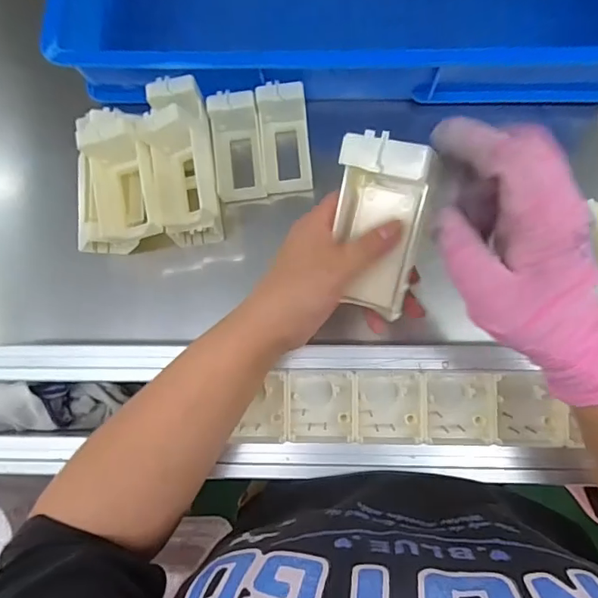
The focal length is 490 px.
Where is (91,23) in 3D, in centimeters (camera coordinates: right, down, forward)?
(-23.1, -30.6, 54.4)

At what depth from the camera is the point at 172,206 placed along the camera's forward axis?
48.0 centimetres

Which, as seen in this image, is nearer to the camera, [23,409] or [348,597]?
[348,597]

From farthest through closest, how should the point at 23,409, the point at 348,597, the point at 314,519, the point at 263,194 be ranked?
the point at 263,194 > the point at 23,409 > the point at 314,519 > the point at 348,597

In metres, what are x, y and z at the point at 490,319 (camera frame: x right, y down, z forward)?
(0.097, 0.010, 0.246)

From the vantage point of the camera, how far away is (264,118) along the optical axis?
538mm

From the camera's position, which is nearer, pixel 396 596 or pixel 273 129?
pixel 396 596

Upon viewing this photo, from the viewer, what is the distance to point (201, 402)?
295 mm

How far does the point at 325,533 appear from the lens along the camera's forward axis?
26.8 cm

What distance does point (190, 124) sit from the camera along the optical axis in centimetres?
47.0

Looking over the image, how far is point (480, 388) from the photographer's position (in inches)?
14.53

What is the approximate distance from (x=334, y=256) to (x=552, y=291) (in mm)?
118

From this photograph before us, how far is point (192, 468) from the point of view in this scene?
313 mm

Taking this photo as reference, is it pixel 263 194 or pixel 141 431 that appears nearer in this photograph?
pixel 141 431

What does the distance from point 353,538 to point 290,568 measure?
42mm

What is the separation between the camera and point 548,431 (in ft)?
1.18

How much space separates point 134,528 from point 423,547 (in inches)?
6.46

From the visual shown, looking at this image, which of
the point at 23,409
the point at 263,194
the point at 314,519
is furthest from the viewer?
the point at 263,194

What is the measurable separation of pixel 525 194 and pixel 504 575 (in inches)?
7.05

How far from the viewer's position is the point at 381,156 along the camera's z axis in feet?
0.87

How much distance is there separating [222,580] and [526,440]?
241mm

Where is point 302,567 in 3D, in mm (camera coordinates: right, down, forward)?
(2, 131, 239)

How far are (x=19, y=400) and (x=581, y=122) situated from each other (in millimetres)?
644
